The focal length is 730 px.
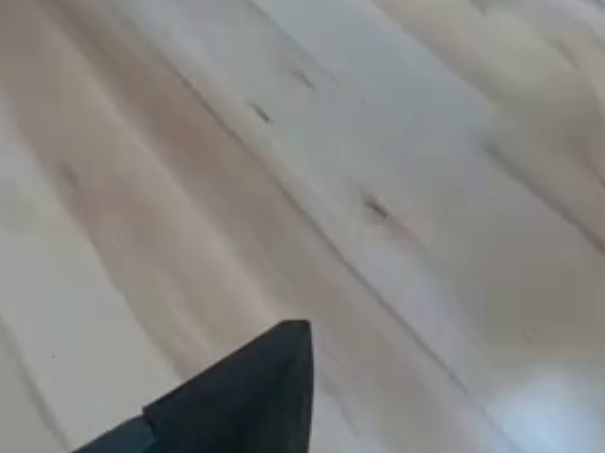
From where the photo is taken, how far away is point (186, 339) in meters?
0.297

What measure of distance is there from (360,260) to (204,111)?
0.374 feet

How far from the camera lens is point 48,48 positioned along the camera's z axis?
0.404 m

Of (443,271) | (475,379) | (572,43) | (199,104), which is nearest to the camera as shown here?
(475,379)

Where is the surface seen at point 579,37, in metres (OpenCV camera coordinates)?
(0.131, -0.091, 0.333)

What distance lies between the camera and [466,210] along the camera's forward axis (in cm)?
29.9

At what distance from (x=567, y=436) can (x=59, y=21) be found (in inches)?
13.03

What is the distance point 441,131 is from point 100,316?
162 millimetres

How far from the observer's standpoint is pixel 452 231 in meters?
0.295

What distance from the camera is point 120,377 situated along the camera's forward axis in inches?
11.64

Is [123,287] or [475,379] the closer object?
[475,379]

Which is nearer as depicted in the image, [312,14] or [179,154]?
[179,154]

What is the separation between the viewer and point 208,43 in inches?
15.05

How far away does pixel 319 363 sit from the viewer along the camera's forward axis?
10.98 inches

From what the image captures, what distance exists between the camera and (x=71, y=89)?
0.385m

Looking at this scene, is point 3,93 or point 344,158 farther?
point 3,93

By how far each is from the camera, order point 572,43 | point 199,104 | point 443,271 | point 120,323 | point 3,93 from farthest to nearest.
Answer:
point 3,93 > point 199,104 > point 572,43 > point 120,323 > point 443,271

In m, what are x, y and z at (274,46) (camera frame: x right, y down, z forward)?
(-0.013, -0.090, 0.372)

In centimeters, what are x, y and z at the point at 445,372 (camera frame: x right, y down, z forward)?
(5.3, 5.4, 26.5)

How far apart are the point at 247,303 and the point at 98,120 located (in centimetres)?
13.0

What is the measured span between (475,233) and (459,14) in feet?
0.415

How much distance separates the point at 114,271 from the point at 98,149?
0.223 feet

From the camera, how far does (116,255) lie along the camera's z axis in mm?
326
